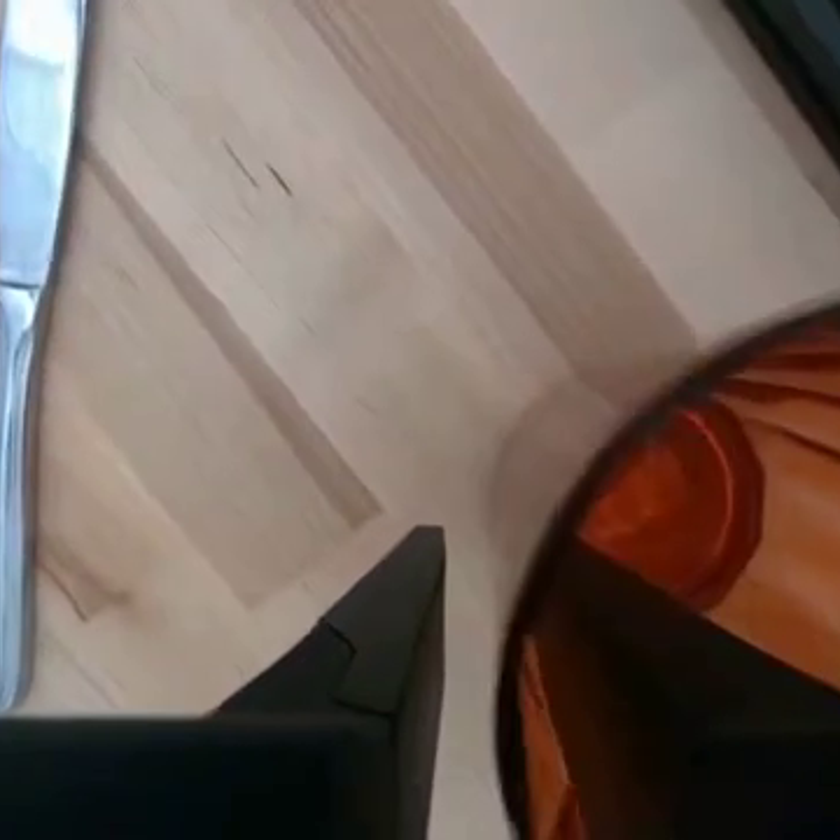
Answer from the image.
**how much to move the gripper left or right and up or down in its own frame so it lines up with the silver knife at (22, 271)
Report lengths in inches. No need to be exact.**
You'd move 4 inches left and 1 inch up.

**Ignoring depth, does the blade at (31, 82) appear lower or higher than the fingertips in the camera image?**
The blade at (31, 82) is higher in the camera image.

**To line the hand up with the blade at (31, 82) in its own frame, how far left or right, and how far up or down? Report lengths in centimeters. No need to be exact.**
It's 10 centimeters left and 7 centimeters up.

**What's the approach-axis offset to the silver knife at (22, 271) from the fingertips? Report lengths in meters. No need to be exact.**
0.09 meters or so.

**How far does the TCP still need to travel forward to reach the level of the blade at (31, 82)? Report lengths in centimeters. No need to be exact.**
10 centimeters ahead.

